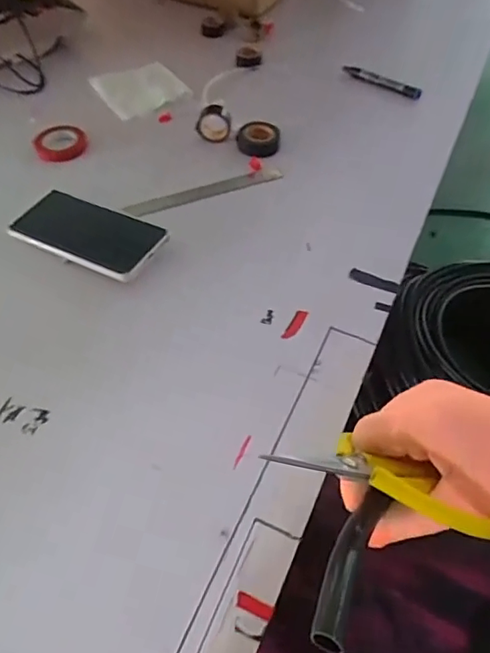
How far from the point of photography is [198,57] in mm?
954

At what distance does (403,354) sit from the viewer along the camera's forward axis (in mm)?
1105

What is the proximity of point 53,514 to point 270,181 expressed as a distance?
1.426 ft

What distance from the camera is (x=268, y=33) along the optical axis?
86.6cm

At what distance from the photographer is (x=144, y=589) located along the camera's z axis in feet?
1.699

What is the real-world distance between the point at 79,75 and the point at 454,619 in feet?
2.564

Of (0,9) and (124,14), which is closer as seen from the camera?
(0,9)

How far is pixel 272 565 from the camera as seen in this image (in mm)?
357

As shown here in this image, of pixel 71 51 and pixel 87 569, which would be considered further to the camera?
pixel 71 51

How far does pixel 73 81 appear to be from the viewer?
73.8 cm

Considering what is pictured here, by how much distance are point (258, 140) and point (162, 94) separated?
17.5cm

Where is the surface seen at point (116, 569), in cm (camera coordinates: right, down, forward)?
(-12.8, 24.2, 52.1)

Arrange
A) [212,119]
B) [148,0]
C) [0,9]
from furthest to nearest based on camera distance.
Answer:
[148,0]
[0,9]
[212,119]

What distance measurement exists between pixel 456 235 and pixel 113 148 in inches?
46.19

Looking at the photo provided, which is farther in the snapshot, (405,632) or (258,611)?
(405,632)

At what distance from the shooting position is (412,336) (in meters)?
1.126

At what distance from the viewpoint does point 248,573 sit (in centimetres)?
35.4

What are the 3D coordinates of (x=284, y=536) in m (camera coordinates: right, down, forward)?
(0.028, 0.148, 0.368)

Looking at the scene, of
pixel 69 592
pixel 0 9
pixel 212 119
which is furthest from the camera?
pixel 0 9

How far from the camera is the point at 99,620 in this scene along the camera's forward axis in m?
0.496

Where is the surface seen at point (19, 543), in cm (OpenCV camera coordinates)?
(-22.0, 21.2, 51.0)

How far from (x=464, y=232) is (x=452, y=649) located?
134.0 centimetres

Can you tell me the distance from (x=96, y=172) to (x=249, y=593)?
548mm
